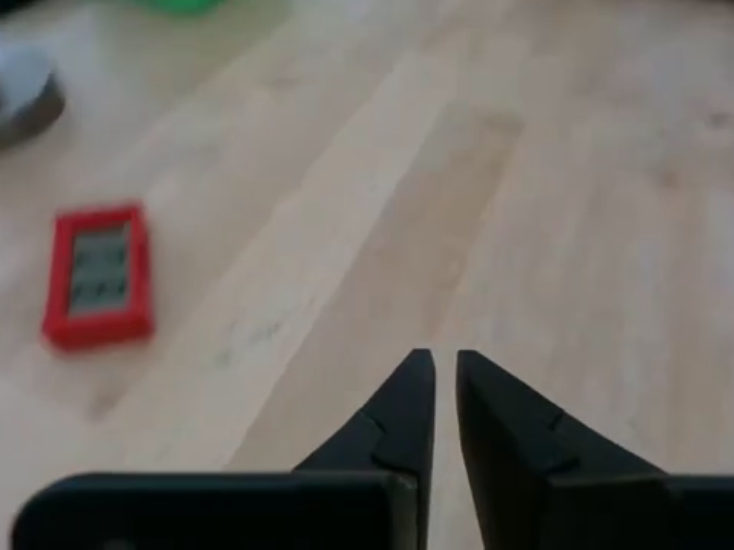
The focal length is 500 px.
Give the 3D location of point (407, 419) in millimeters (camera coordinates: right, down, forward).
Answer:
(6, 21, 72)

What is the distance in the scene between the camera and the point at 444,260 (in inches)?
8.77

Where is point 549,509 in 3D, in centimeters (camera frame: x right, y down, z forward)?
(2.1, 2.8, 5.6)

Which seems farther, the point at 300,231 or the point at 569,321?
the point at 300,231

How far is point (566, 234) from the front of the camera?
235mm

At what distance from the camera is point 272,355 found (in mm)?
190

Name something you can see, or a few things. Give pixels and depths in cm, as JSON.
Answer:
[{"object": "red flat block", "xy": [98, 275], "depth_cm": 19.7}]

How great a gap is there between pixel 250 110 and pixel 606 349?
0.23 m

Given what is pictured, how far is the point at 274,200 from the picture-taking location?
0.798ft

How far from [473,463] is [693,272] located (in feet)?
0.63

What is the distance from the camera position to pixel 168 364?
186 mm

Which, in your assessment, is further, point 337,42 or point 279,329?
point 337,42

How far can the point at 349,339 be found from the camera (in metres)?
0.20

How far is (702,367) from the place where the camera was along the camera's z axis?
191 mm

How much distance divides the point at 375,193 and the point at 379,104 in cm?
8.0

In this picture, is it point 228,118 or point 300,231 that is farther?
point 228,118

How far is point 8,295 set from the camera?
20.4 centimetres

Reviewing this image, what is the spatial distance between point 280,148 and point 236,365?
13.1 centimetres
